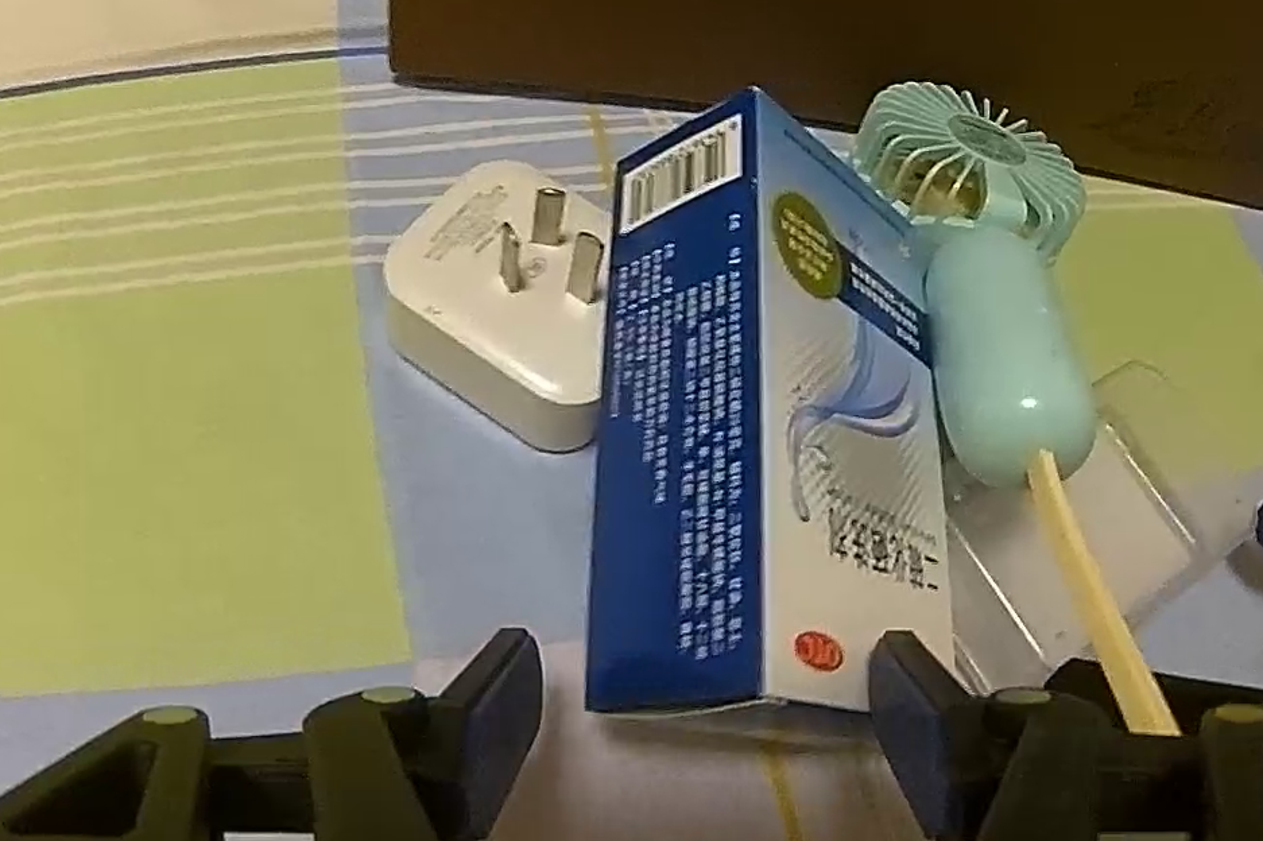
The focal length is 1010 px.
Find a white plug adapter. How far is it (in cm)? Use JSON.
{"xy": [507, 320], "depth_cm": 20.8}
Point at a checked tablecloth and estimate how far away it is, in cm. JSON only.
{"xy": [62, 387], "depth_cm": 20.1}
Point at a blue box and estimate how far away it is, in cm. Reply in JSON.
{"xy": [736, 427], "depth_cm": 16.4}
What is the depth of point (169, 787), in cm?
7.5
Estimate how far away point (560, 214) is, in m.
0.210
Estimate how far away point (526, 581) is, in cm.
21.1
